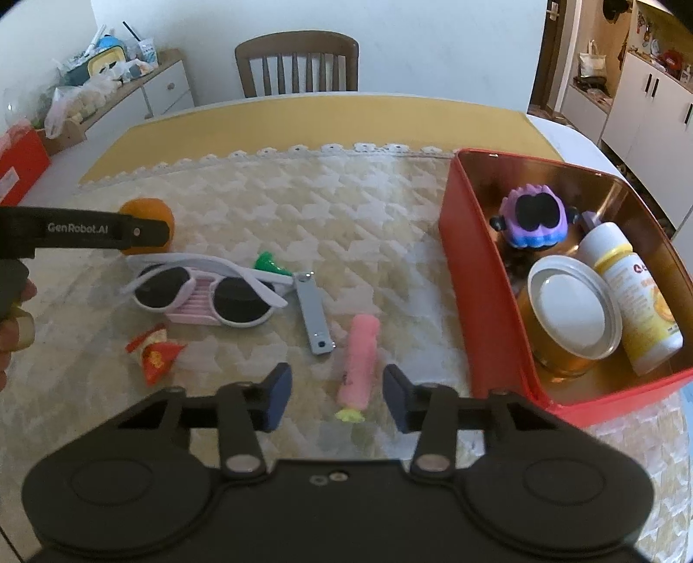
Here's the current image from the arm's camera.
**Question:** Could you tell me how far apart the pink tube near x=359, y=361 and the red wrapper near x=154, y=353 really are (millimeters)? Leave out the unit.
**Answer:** 118

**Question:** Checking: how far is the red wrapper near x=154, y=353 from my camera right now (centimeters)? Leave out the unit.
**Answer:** 16.4

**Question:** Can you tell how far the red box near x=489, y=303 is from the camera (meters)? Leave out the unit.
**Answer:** 0.147

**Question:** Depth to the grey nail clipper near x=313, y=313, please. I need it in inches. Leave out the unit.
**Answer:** 7.5

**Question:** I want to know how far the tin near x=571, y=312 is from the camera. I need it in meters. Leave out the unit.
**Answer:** 0.159

